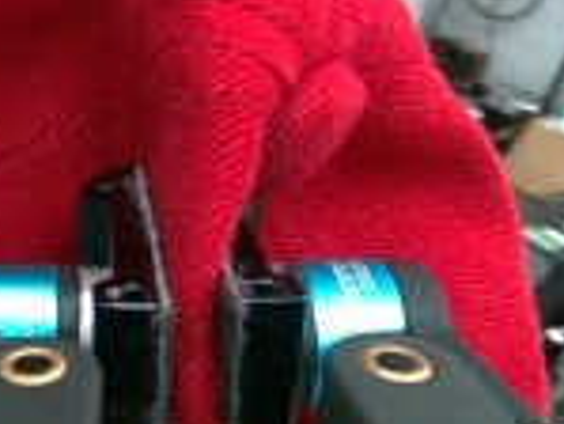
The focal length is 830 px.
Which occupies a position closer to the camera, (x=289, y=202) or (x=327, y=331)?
(x=327, y=331)

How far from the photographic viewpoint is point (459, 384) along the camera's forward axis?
2.89 inches

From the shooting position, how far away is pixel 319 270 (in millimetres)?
89

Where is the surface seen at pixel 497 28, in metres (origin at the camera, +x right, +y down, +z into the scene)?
(0.881, -0.784, 3.818)

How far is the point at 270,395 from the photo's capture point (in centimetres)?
8.6

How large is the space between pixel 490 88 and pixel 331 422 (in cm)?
391.4

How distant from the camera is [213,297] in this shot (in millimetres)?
87

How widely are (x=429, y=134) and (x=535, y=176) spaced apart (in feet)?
9.55

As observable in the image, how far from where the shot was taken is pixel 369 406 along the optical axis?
0.07 m

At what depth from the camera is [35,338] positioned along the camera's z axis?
7.2 centimetres

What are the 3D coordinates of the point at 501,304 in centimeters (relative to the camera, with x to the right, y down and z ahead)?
(2.6, 1.2, 11.2)

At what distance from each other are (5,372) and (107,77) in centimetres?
4.5

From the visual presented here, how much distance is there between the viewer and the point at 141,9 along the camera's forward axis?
0.314 ft

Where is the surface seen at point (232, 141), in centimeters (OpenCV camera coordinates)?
(-0.6, -0.8, 9.0)

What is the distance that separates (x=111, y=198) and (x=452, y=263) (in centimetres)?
4.5

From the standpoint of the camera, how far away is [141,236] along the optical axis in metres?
0.09

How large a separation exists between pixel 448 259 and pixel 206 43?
44 mm

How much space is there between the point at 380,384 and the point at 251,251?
0.03 m

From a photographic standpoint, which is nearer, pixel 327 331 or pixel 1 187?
pixel 327 331

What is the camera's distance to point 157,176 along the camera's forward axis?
9.3 cm
